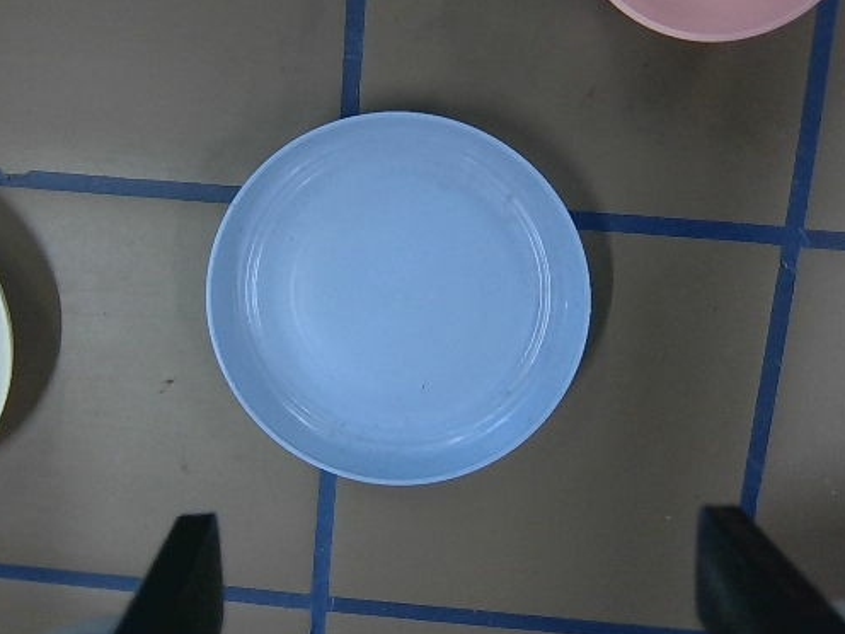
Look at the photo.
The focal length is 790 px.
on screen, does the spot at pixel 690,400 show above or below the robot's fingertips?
above
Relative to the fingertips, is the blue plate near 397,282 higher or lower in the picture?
higher
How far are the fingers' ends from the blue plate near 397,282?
10.9 in
